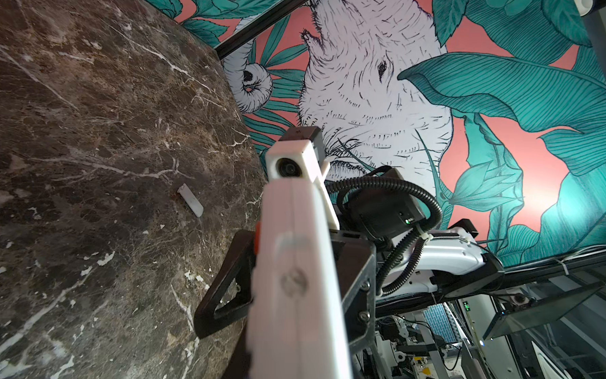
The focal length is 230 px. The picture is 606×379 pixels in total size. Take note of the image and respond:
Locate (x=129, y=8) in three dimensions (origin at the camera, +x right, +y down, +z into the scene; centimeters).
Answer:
(-34.4, -33.3, 41.4)

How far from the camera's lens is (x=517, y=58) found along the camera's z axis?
647 millimetres

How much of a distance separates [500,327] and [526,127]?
20.51 inches

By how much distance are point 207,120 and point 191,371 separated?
463 millimetres

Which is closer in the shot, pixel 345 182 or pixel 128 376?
pixel 345 182

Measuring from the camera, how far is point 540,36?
627mm

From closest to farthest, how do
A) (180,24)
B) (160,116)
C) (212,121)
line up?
(160,116), (212,121), (180,24)

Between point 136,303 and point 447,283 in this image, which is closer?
point 136,303

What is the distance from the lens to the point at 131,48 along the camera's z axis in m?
0.387

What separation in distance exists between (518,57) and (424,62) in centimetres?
22.7

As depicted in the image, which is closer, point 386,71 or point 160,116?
point 160,116

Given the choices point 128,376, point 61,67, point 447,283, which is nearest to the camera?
point 128,376

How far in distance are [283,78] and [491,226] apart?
804 mm

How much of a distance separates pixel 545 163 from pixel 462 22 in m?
0.438

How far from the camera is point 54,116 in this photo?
241 millimetres

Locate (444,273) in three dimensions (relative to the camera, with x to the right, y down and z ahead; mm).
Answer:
(247, 138, 426)

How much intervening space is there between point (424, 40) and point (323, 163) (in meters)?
0.734

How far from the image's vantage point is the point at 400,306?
777 millimetres

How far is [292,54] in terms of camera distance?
30.47 inches

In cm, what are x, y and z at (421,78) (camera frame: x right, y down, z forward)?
(36.0, -31.9, 71.0)

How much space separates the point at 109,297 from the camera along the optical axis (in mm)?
241

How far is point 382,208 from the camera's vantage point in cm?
23.2

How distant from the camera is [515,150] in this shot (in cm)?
69.1
